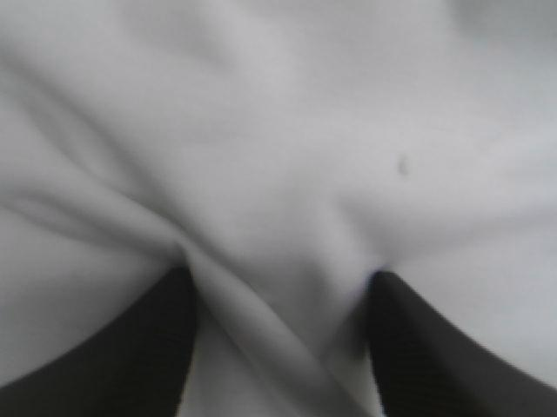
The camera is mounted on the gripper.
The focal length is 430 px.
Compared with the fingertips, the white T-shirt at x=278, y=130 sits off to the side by 0.1 centimetres to the left.
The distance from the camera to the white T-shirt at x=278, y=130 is 10.6 centimetres.
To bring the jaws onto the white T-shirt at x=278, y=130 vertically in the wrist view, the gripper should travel 4.9 centimetres up.
